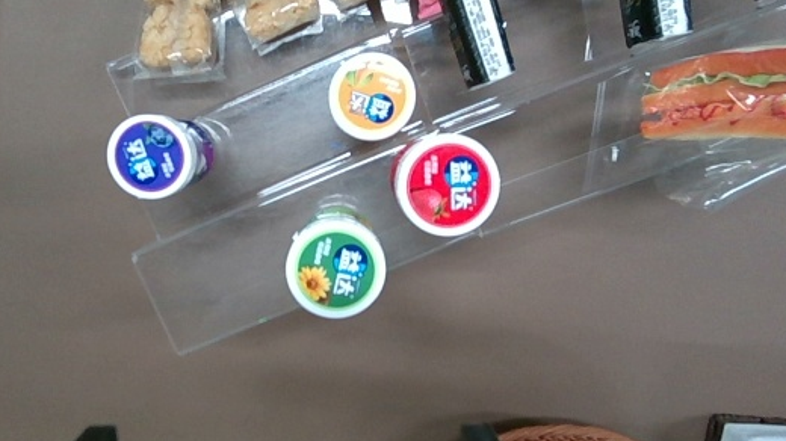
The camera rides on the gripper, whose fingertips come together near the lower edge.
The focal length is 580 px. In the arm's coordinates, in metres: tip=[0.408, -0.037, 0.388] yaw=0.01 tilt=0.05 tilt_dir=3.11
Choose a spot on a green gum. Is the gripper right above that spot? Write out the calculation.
Green gum: at (336, 269)
Spot straight below the gripper: (330, 289)
Gap right in the image ≈ 0.004 m
Gap up in the image ≈ 0.011 m
Image right, in the arm's axes = (cos(yaw), sin(yaw)) = (cos(0.01), sin(0.01)) = (1.000, 0.010)
Image up, in the arm's axes = (-sin(yaw), cos(yaw)) = (-0.010, 1.000)
Move = gap right × image right + gap up × image up = 0.004 × (1.000, 0.010) + 0.011 × (-0.010, 1.000) = (0.004, 0.011) m
Target = tip + move = (0.408, -0.037) + (0.004, 0.011) = (0.412, -0.026) m
Distance to move = √(0.004² + 0.011²) = 0.012 m
Lined up (within 0.02 m)? 0.012 < 0.02, so yes
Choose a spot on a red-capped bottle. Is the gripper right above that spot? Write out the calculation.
Red-capped bottle: at (446, 185)
Spot straight below the gripper: (330, 289)
Gap right in the image ≈ 0.064 m
Gap up in the image ≈ 0.056 m
Image right, in the arm's axes = (cos(yaw), sin(yaw)) = (cos(0.01), sin(0.01)) = (1.000, 0.010)
Image up, in the arm's axes = (-sin(yaw), cos(yaw)) = (-0.010, 1.000)
Move = gap right × image right + gap up × image up = 0.064 × (1.000, 0.010) + 0.056 × (-0.010, 1.000) = (0.063, 0.057) m
Target = tip + move = (0.408, -0.037) + (0.063, 0.057) = (0.471, 0.020) m
Distance to move = √(0.063² + 0.057²) = 0.085 m
Lined up (within 0.02 m)? 0.085 ≥ 0.02, so no
